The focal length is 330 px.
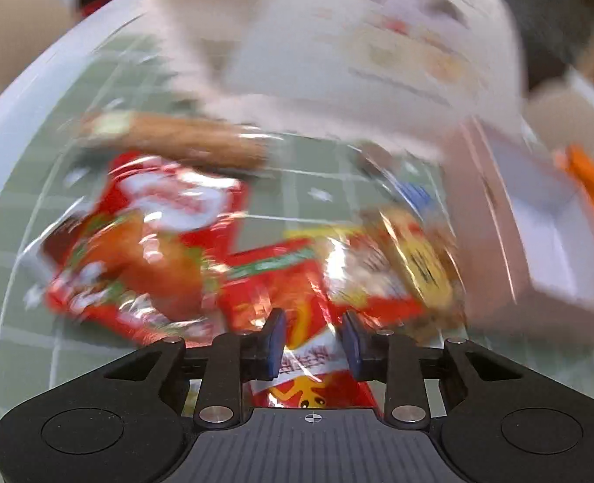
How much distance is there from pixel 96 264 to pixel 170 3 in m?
0.522

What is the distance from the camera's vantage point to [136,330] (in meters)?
0.142

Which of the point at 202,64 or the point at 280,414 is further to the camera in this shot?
the point at 202,64

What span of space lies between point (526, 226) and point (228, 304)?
34.5 cm

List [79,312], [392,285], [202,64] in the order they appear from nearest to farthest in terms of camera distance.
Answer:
[79,312] → [392,285] → [202,64]

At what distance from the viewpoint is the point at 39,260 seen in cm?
16.8

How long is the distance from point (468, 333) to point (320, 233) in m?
0.138

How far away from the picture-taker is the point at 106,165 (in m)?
0.224

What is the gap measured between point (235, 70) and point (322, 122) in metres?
0.103

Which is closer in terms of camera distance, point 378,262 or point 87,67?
point 378,262

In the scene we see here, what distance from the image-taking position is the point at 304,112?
12.06 inches

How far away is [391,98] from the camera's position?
31.1cm

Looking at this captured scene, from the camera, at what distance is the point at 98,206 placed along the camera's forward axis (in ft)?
0.585

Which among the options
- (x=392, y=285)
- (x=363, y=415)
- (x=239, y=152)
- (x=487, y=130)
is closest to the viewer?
(x=363, y=415)

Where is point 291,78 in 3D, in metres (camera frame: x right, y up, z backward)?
(-0.007, 0.160, -0.294)

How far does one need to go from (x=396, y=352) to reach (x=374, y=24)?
0.323m

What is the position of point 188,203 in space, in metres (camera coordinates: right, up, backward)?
(-0.071, 0.025, -0.204)

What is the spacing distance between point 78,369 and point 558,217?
1.687ft

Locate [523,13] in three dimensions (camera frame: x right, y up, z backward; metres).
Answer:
(1.160, 1.195, -1.075)

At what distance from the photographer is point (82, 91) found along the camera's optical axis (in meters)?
0.269

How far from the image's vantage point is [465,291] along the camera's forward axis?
0.231 m

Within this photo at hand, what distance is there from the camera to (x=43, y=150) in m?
0.216

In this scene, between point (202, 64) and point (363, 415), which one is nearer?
point (363, 415)
